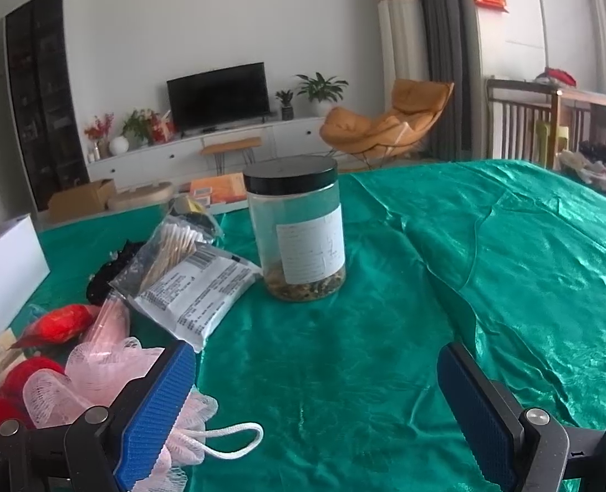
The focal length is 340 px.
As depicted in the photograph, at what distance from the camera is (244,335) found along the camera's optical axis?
311 millimetres

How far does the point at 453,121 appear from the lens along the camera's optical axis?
2.50 m

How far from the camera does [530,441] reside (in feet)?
0.18

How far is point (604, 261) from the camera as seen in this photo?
316 millimetres

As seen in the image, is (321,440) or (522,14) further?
(522,14)

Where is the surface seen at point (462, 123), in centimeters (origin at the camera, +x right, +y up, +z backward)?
(128.0, 100.2, -245.2)

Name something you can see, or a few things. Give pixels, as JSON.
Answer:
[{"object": "pink pouf", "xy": [97, 383]}]

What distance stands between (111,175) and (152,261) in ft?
10.26

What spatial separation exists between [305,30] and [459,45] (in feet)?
4.53

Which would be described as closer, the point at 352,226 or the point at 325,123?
the point at 352,226

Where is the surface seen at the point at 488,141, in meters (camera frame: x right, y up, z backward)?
(1.447, 0.827, -2.330)

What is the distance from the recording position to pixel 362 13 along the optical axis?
2677mm

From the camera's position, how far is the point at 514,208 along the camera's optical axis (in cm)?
47.8

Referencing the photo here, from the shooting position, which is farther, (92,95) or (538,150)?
(92,95)

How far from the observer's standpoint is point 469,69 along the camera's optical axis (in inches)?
87.73

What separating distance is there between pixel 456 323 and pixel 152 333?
0.29m

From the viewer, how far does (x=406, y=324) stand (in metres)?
0.30

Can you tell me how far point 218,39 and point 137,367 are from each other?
3.27m
